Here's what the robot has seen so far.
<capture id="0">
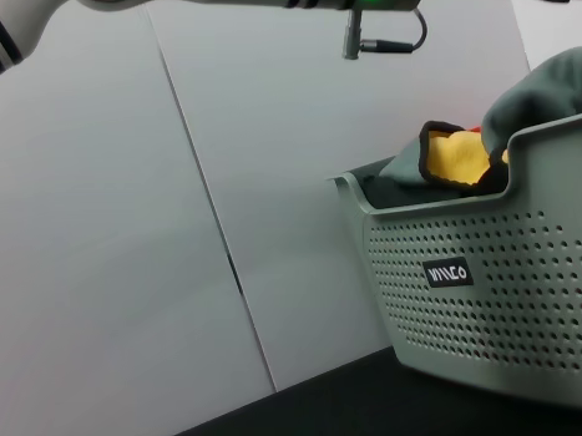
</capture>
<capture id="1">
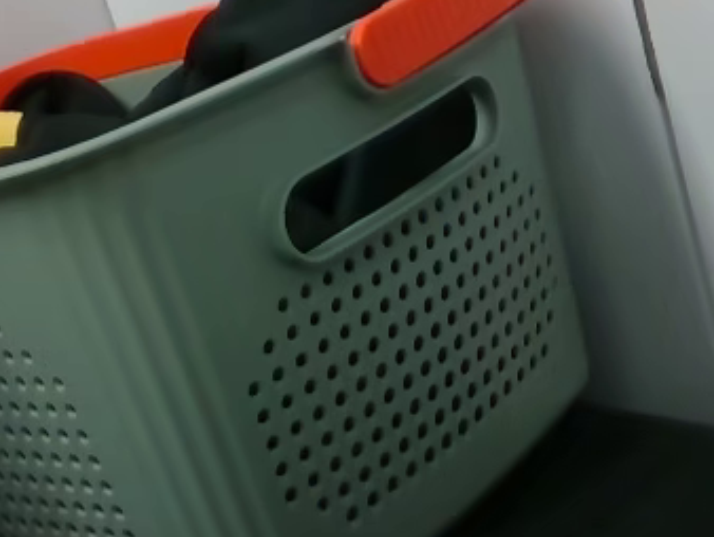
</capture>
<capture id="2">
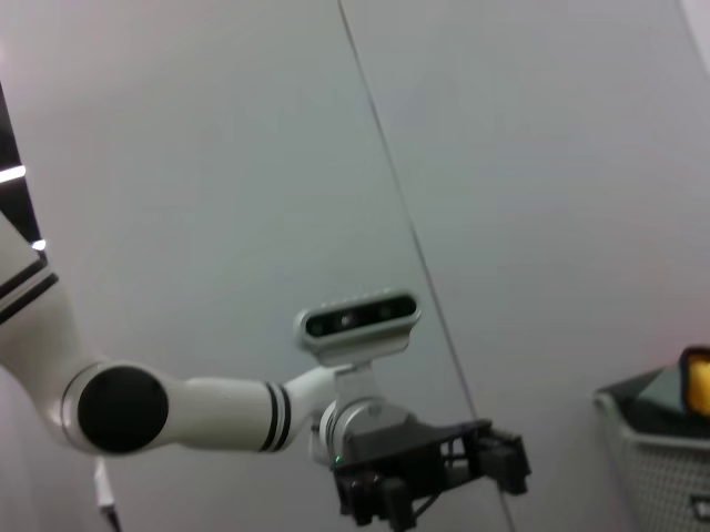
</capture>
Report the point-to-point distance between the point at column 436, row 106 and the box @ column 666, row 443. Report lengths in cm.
43.5 cm
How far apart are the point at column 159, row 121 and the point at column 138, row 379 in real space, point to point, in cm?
41.0 cm
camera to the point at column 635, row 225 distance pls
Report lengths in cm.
77.7 cm
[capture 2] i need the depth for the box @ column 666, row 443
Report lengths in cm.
54.6 cm
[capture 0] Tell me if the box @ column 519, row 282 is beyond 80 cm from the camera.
no
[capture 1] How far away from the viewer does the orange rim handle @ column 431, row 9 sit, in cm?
46.1 cm
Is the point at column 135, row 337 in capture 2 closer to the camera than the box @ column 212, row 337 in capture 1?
no
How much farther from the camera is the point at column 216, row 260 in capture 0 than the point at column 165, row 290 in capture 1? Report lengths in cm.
35.1 cm
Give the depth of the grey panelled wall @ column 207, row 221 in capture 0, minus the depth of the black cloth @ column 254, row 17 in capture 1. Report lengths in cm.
25.0 cm
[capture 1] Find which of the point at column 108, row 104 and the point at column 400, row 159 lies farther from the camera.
the point at column 108, row 104
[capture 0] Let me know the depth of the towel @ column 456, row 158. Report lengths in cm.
63.5 cm
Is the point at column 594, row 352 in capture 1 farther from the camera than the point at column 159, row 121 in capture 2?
no
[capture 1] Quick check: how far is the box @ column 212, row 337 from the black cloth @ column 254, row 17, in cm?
14.7 cm
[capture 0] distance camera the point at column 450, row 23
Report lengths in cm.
82.7 cm
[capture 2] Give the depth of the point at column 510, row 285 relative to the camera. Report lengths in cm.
75.7 cm
